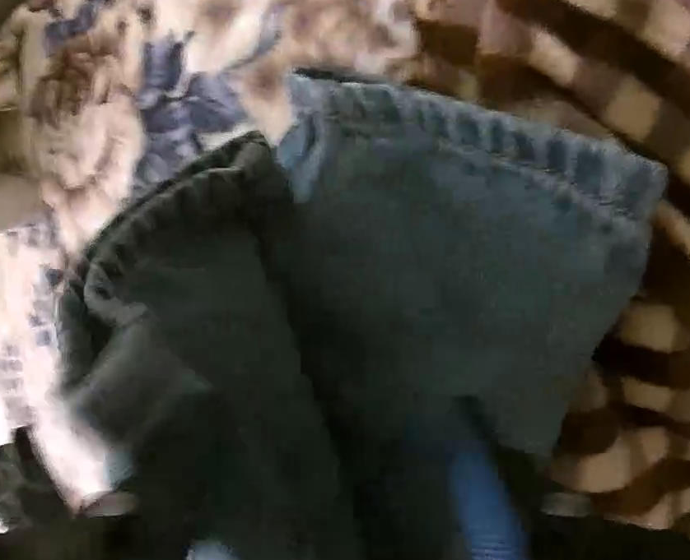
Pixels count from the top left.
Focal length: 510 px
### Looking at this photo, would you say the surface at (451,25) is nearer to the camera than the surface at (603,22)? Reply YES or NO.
NO

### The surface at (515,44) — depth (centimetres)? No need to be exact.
The depth is 16 cm.

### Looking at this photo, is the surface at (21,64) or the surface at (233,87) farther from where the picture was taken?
That would be the surface at (21,64).

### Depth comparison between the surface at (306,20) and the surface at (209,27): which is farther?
The surface at (209,27) sits farther back.

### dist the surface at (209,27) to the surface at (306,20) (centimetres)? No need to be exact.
~8 cm

